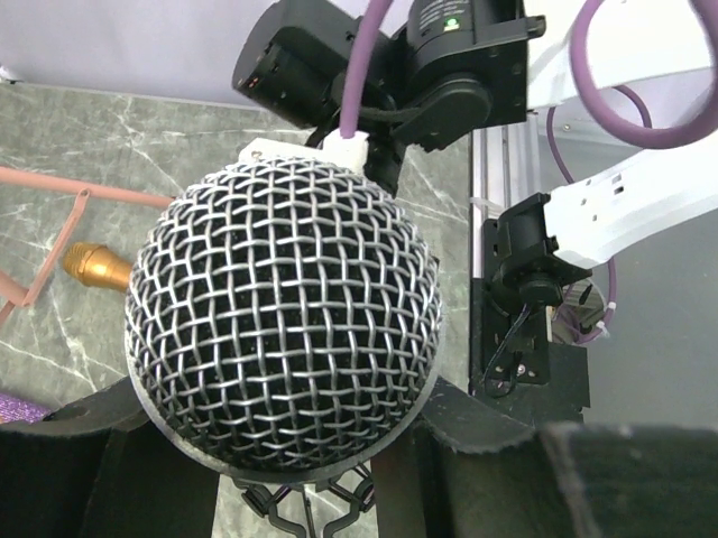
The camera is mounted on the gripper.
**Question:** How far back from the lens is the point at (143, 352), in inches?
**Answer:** Approximately 3.1 in.

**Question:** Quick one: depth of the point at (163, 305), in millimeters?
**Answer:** Approximately 77 mm.

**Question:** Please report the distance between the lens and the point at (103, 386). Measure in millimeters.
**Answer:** Approximately 490 mm.

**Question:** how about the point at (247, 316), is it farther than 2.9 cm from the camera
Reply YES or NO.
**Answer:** YES.

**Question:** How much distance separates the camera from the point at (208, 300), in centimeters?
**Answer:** Approximately 7.4 cm.

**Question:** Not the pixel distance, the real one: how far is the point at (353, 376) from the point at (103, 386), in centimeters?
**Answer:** Approximately 50.7 cm.

